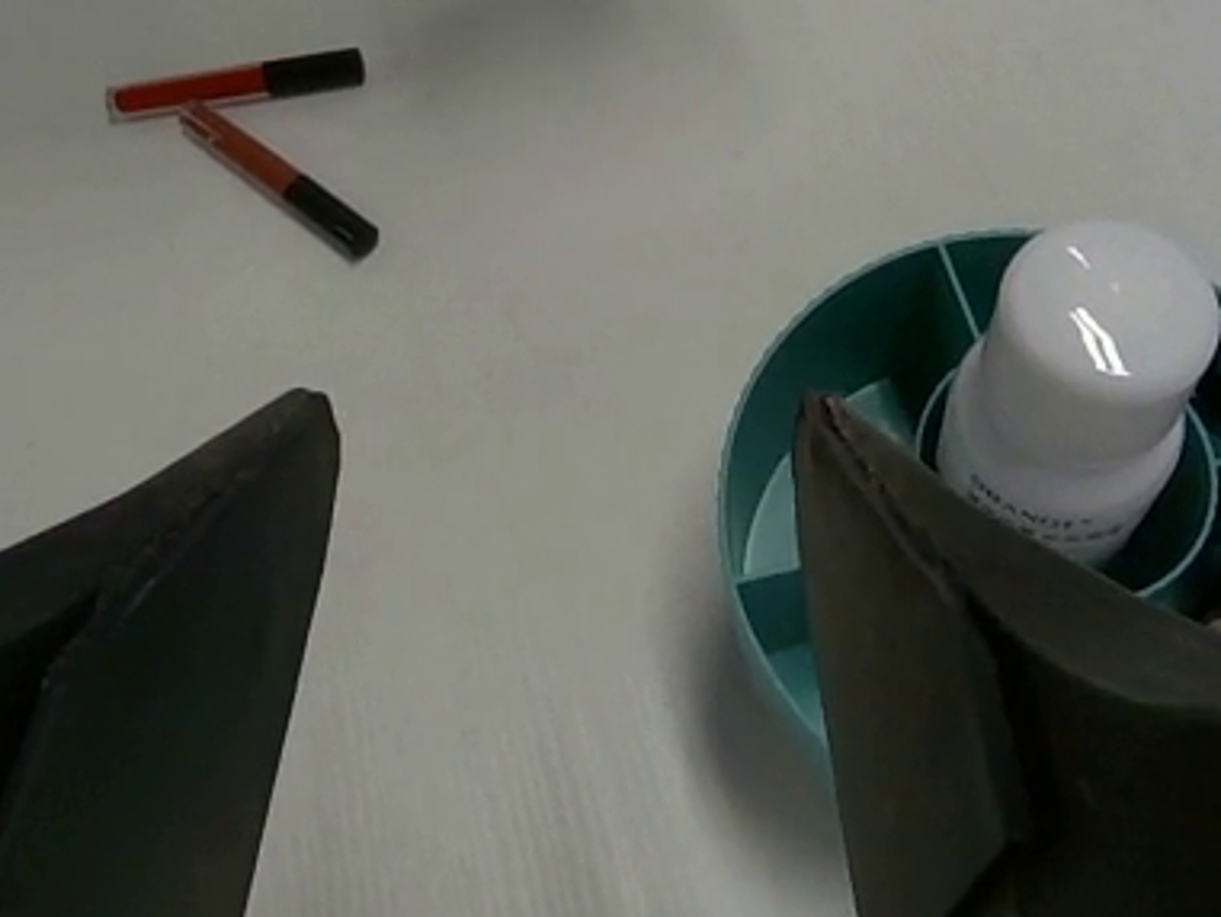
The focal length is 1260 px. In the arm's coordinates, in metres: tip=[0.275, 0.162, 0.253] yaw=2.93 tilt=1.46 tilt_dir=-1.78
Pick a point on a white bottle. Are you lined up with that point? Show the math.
White bottle: pixel (1059, 440)
Where the gripper would land if it went straight down: (676, 804)
Offset right in the picture ≈ 0.078 m
Offset up in the picture ≈ 0.029 m
Picture right, in the arm's axes = (cos(yaw), sin(yaw)) = (cos(2.93), sin(2.93)) = (-0.978, 0.210)
Picture up, in the arm's axes = (-sin(yaw), cos(yaw)) = (-0.210, -0.978)
Move = offset right · picture right + offset up · picture up = 0.078 · (-0.978, 0.210) + 0.029 · (-0.210, -0.978) = (-0.082, -0.012) m
Goal = tip + move = (0.275, 0.162) + (-0.082, -0.012) = (0.193, 0.150) m
Distance to move = √((-0.082)² + (-0.012)²) = 0.083 m
Lined up (within 0.02 m)? 0.083 ≥ 0.02, so no
